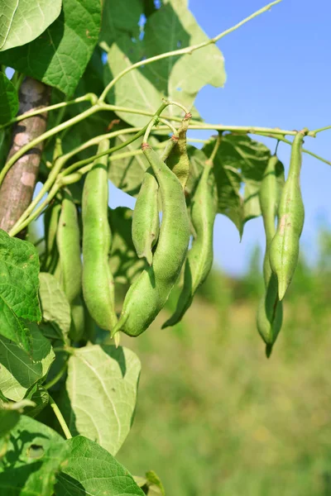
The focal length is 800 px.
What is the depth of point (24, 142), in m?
0.47
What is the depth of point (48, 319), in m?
0.47
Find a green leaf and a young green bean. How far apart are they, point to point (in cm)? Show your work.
Green leaf: pixel (102, 393), depth ≈ 49.0 cm
Young green bean: pixel (271, 288), depth ≈ 49.0 cm
Offset in the image plane ≈ 12.2 cm
Depth offset = 49.0 - 49.0 = 0.0 cm
Straight-line distance = sqrt(offset in the image plane^2 + depth offset^2) = sqrt(12.2^2 + 0.0^2) = 12.2 cm
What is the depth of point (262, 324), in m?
0.50
